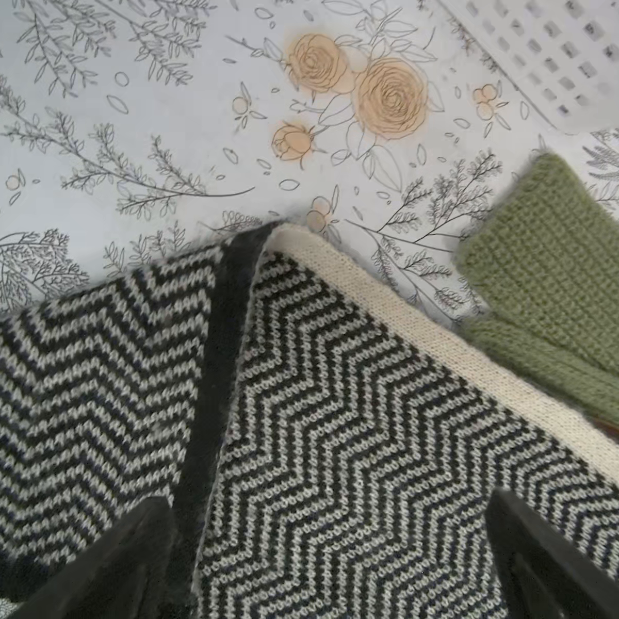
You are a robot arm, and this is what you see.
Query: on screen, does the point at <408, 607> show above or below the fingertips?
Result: Below.
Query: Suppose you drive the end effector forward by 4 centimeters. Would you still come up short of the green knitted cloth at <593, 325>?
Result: Yes.
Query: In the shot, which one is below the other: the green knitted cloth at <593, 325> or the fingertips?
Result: The fingertips.
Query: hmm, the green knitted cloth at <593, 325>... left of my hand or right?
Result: Right.
